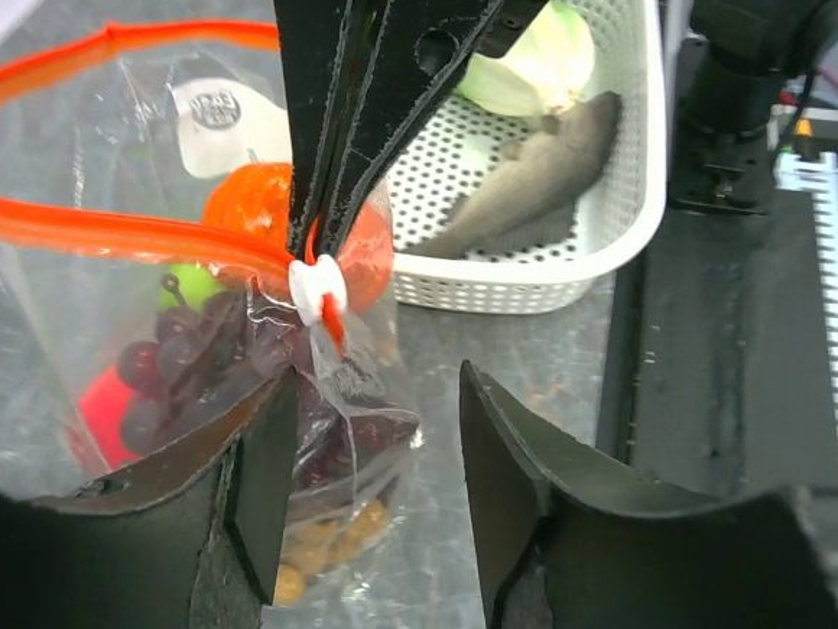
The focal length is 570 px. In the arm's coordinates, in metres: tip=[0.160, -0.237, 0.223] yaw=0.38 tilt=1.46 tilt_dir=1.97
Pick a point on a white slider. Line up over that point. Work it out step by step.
White slider: at (315, 281)
Spot straight below the gripper: (437, 541)
Error right in the picture ≈ -0.012 m
Error up in the picture ≈ 0.016 m
Picture right, in the arm's axes = (cos(yaw), sin(yaw)) = (cos(0.38), sin(0.38)) = (0.929, 0.371)
Picture up, in the arm's axes = (-sin(yaw), cos(yaw)) = (-0.371, 0.929)
Move = error right × picture right + error up × picture up = -0.012 × (0.929, 0.371) + 0.016 × (-0.371, 0.929) = (-0.017, 0.010) m
New position = tip + move = (0.160, -0.237) + (-0.017, 0.010) = (0.143, -0.227) m
Distance to move = √((-0.017)² + 0.010²) = 0.01972 m
Lined up before the move (within 0.02 m)? 0.01972 < 0.02, so yes
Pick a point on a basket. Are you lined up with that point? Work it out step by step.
Basket: at (448, 161)
Spot straight below the gripper: (437, 541)
Error right in the picture ≈ 0.024 m
Error up in the picture ≈ 0.292 m
Picture right, in the arm's axes = (cos(yaw), sin(yaw)) = (cos(0.38), sin(0.38)) = (0.929, 0.371)
Picture up, in the arm's axes = (-sin(yaw), cos(yaw)) = (-0.371, 0.929)
Move = error right × picture right + error up × picture up = 0.024 × (0.929, 0.371) + 0.292 × (-0.371, 0.929) = (-0.086, 0.280) m
New position = tip + move = (0.160, -0.237) + (-0.086, 0.280) = (0.074, 0.043) m
Distance to move = √((-0.086)² + 0.280²) = 0.293 m
Lined up (within 0.02 m)? 0.293 ≥ 0.02, so no
